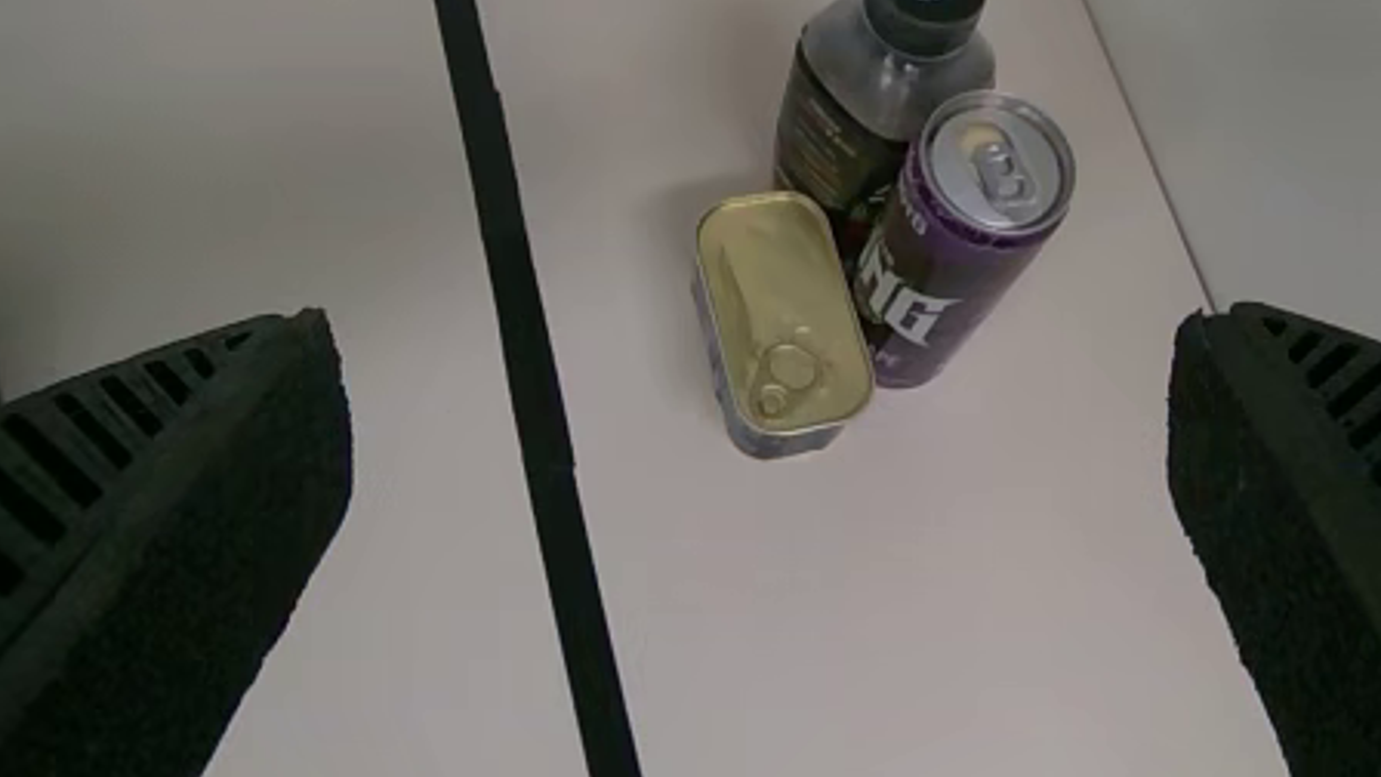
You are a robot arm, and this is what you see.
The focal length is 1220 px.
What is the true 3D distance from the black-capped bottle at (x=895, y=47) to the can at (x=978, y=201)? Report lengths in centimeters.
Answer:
Looks like 6.5 centimeters.
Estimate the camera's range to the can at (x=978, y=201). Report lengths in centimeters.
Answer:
That's 39.7 centimeters.
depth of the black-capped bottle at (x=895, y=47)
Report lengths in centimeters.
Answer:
Maybe 42.0 centimeters.
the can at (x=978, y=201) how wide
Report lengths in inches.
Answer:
Best guess: 2.0 inches.
